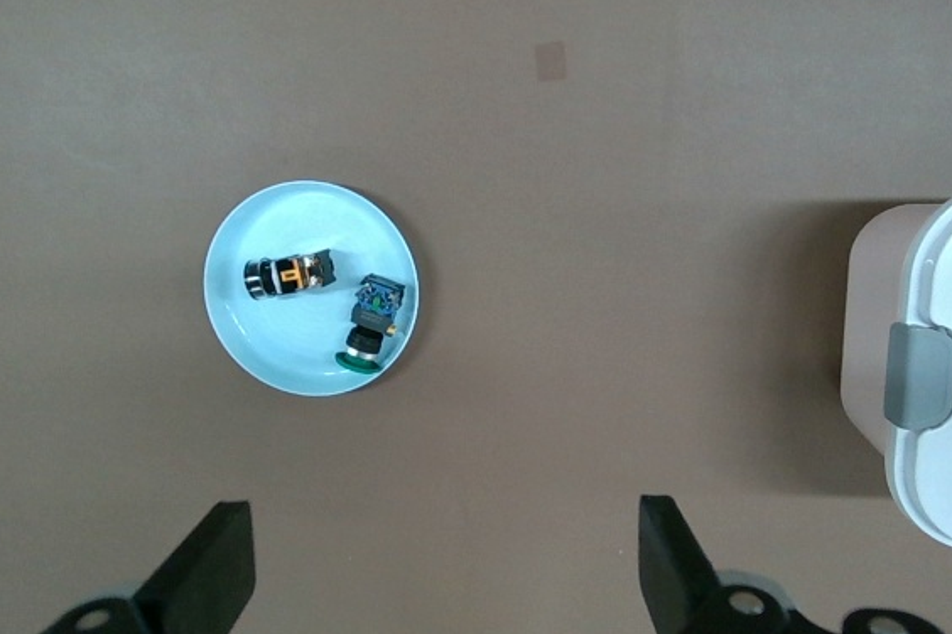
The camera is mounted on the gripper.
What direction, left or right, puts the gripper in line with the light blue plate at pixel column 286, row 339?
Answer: Left, as far as I can tell.
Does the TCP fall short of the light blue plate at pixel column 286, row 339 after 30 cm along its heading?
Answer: yes
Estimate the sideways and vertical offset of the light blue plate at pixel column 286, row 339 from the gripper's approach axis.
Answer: It's 17.1 cm to the left and 4.1 cm down.
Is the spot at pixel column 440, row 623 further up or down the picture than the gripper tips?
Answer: The spot at pixel column 440, row 623 is further down in the picture.
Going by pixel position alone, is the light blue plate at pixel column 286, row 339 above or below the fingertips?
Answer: The light blue plate at pixel column 286, row 339 appears above the fingertips in the frame.
